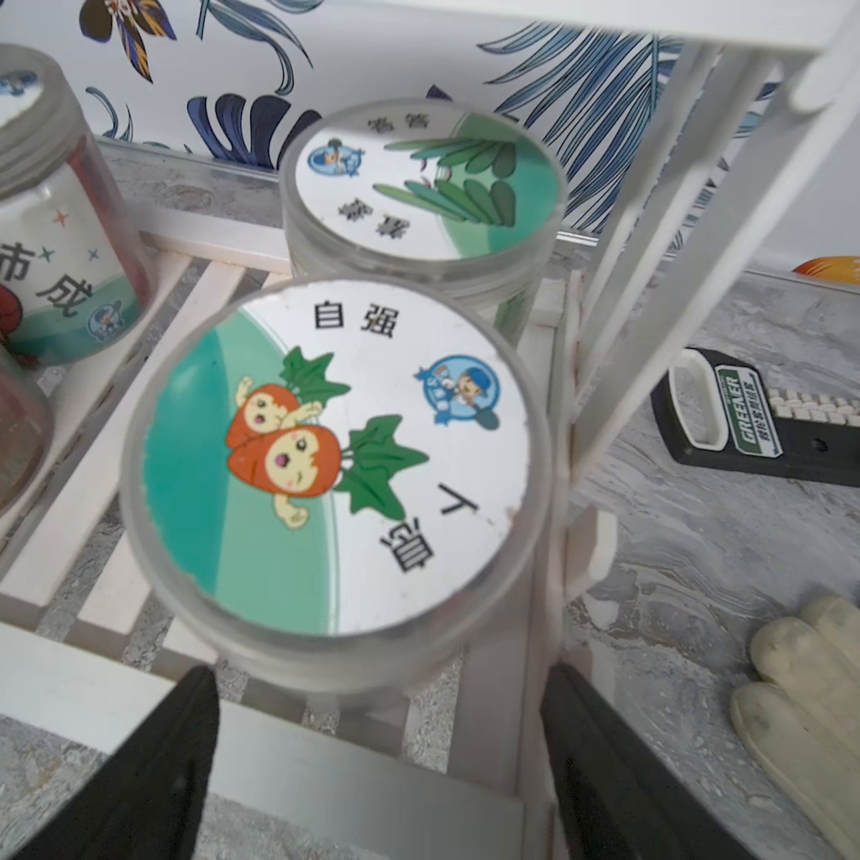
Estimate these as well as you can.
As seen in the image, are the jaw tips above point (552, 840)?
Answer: yes
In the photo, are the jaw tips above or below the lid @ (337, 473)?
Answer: below
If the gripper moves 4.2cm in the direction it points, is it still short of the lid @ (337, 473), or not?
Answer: no
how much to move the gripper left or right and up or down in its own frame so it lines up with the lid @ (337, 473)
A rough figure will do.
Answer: 1cm left and 4cm up
